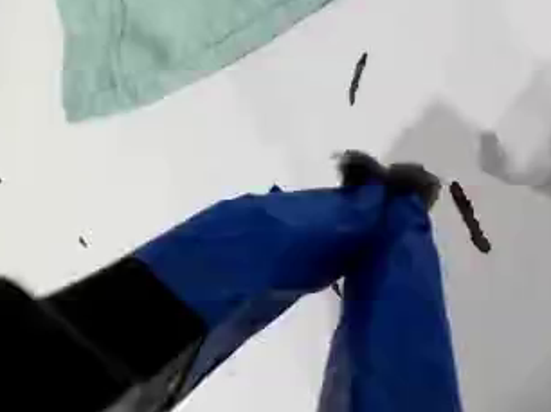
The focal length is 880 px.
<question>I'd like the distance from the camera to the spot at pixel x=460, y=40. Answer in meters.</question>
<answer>0.178 meters</answer>
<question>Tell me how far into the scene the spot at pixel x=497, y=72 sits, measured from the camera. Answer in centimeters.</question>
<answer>17.3 centimeters</answer>
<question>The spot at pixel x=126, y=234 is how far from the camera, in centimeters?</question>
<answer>24.9 centimeters</answer>
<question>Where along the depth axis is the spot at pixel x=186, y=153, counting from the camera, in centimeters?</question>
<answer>23.1 centimeters</answer>
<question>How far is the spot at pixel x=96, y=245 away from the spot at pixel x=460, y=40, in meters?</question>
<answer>0.127 meters</answer>
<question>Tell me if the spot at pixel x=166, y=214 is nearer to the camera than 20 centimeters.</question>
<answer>No</answer>
